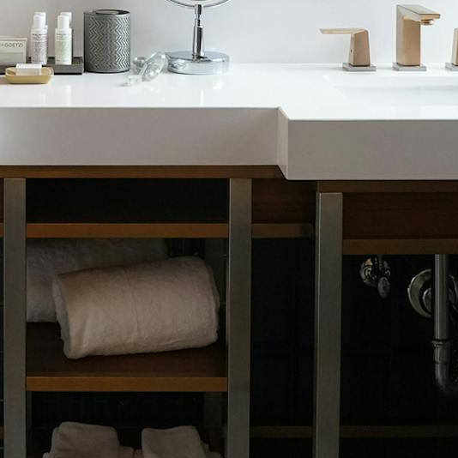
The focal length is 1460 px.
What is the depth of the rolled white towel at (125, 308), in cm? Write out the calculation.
Edges: (57, 322), (218, 300)
Physical size ≈ 27.5 cm
Size in the image = √((218 - 57)² + (322 - 300)²) = 162 px
Depth = focal length × physical size / size in the image = 1460 × 27.5 / 162 = 247.8 cm
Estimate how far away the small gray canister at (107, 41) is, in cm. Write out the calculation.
Edges: (107, 9), (107, 74)
Physical size ≈ 12.0 cm
Size in the image = 74 - 9 = 65 px
Depth = focal length × physical size / size in the image = 1460 × 12.0 / 65 = 269.5 cm
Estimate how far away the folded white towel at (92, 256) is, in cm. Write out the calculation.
Edges: (26, 255), (167, 255)
Physical size ≈ 25.4 cm
Size in the image = 167 - 26 = 141 px
Depth = focal length × physical size / size in the image = 1460 × 25.4 / 141 = 263.0 cm
